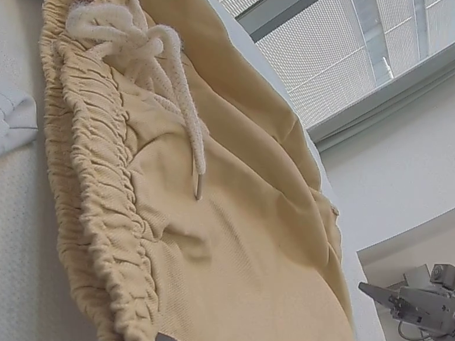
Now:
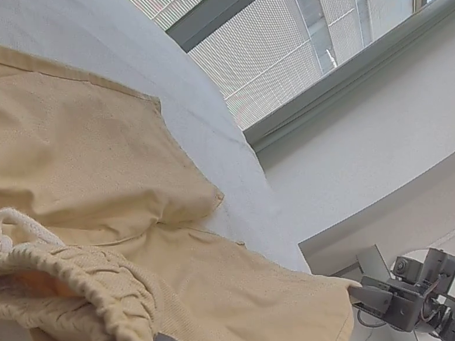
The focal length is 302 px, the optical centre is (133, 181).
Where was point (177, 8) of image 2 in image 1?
[232, 5]
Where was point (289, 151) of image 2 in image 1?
[344, 159]
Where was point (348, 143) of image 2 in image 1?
[400, 157]
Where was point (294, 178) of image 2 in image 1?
[343, 190]
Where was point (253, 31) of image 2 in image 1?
[309, 34]
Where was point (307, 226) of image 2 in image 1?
[354, 241]
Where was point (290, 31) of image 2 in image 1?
[346, 36]
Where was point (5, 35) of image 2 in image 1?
out of view
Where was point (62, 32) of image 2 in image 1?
out of view
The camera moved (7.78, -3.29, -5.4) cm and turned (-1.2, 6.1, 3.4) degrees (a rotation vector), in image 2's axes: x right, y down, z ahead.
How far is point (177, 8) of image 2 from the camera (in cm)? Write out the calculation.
In image 1: (232, 5)
Lens distortion: too large to triangulate
Estimated depth ~ 136.0 cm
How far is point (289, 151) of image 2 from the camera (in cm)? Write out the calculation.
In image 1: (344, 159)
Lens distortion: too large to triangulate
Estimated depth ~ 200.9 cm
